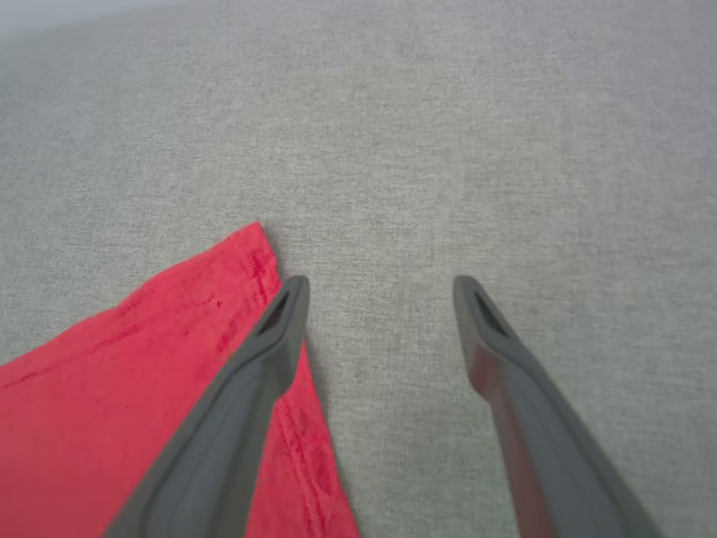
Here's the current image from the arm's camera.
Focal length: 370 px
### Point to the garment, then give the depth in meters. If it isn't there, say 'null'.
86,403, 0.185 meters

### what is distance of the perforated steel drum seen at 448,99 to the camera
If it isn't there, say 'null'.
null

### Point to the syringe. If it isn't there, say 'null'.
null

